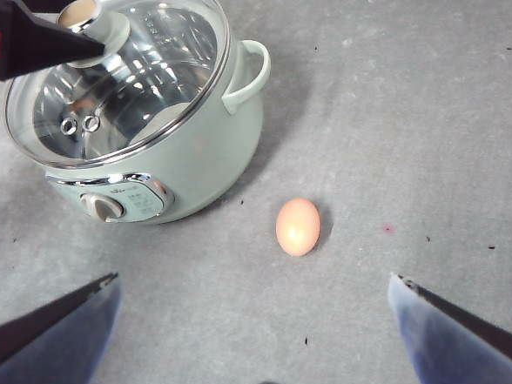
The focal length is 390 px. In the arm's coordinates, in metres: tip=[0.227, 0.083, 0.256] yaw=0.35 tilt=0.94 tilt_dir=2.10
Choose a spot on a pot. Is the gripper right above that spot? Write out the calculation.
Pot: at (137, 114)
Where the gripper would land: (328, 382)
Error right in the picture: about -0.205 m
Error up in the picture: about 0.298 m
Picture right, in the arm's axes = (cos(yaw), sin(yaw)) = (cos(0.35), sin(0.35)) = (0.939, 0.343)
Picture up, in the arm's axes = (-sin(yaw), cos(yaw)) = (-0.343, 0.939)
Move = error right * picture right + error up * picture up = -0.205 * (0.939, 0.343) + 0.298 * (-0.343, 0.939) = (-0.295, 0.210) m
Goal = tip + move = (0.227, 0.083) + (-0.295, 0.210) = (-0.068, 0.293) m
Length of the move = sqrt((-0.295)^2 + 0.210^2) = 0.362 m
Lined up (within 0.02 m)? 0.362 >= 0.02, so no
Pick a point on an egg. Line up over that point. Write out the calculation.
Egg: at (297, 226)
Where the gripper would land: (328, 382)
Error right in the picture: about -0.016 m
Error up in the picture: about 0.129 m
Picture right, in the arm's axes = (cos(yaw), sin(yaw)) = (cos(0.35), sin(0.35)) = (0.939, 0.343)
Picture up, in the arm's axes = (-sin(yaw), cos(yaw)) = (-0.343, 0.939)
Move = error right * picture right + error up * picture up = -0.016 * (0.939, 0.343) + 0.129 * (-0.343, 0.939) = (-0.059, 0.116) m
Goal = tip + move = (0.227, 0.083) + (-0.059, 0.116) = (0.168, 0.199) m
Length of the move = sqrt((-0.059)^2 + 0.116^2) = 0.130 m
Lined up to begin with (within 0.02 m)? 0.130 >= 0.02, so no
